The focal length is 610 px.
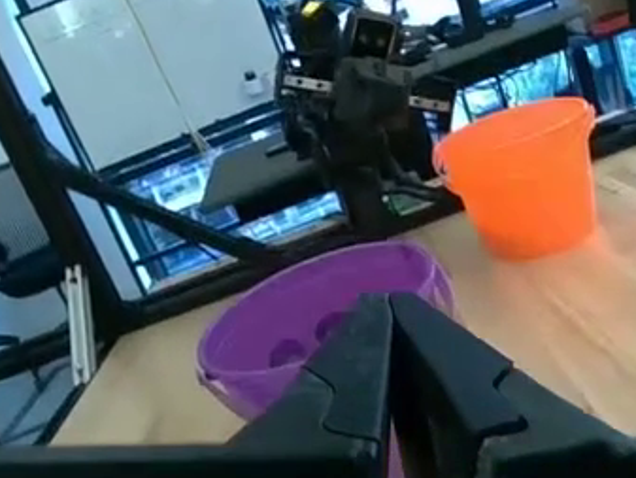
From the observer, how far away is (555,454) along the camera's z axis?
0.150 feet

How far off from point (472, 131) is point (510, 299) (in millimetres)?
207

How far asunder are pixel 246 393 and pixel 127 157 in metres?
3.320

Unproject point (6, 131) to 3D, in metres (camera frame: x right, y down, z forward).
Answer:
(-0.360, -0.125, 0.717)

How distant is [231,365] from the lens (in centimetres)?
38.5

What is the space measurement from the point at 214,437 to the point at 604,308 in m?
0.314

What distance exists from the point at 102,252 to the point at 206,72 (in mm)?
2698

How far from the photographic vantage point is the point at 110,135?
338.0 centimetres

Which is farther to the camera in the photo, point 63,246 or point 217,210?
point 217,210

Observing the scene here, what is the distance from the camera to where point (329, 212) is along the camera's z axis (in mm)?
935

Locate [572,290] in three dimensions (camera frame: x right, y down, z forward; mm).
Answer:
(204, 41, 488)

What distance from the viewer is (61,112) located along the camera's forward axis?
3.320m

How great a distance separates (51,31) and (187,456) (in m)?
3.640

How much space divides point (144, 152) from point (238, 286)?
2.819 meters

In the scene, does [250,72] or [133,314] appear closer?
[133,314]

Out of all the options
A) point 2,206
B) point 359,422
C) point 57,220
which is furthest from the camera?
point 2,206

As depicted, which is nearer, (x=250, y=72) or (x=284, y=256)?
(x=284, y=256)

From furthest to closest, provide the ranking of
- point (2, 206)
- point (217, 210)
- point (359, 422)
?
point (2, 206) → point (217, 210) → point (359, 422)

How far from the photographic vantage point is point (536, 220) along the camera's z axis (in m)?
0.542

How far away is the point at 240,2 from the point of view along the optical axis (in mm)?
3176

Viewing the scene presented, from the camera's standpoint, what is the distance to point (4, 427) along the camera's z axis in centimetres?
286.4

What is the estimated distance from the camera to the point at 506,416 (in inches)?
2.48

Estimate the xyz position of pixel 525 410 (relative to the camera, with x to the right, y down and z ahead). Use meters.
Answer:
(0.022, 0.018, 0.064)
